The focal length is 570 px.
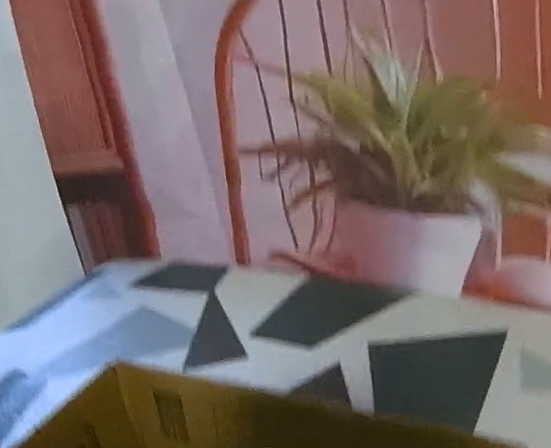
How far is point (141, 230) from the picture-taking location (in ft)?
2.41

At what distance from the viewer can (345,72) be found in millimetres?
501

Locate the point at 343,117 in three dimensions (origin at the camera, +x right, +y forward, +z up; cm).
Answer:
(6.0, 52.2, 9.8)

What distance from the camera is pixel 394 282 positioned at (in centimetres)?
54.8

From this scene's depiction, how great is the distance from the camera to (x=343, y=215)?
0.56 meters

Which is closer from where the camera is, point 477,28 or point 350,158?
point 477,28

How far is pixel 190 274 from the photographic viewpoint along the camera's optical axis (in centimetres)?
64.7

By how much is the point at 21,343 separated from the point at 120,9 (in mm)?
381

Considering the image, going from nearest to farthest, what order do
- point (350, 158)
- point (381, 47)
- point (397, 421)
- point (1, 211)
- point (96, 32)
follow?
point (397, 421) < point (381, 47) < point (350, 158) < point (96, 32) < point (1, 211)

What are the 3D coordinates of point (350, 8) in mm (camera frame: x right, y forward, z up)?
(62, 473, 186)

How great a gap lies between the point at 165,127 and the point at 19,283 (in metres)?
0.90

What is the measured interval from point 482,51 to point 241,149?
0.27m

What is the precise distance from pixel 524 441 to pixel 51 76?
27.19 inches

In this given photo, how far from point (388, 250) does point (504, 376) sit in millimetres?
185

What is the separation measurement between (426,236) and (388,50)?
0.17 meters

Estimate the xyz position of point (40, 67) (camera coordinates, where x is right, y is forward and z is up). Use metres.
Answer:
(-0.313, 0.731, 0.226)

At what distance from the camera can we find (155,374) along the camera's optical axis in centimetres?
27.1

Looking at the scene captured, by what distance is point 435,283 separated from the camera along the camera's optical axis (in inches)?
20.52

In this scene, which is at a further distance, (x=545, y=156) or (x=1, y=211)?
(x=1, y=211)

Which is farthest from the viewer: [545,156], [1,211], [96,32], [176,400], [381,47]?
[1,211]

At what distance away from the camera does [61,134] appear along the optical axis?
76.3 centimetres

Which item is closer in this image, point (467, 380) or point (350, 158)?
point (467, 380)

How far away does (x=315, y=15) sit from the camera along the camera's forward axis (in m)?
0.49
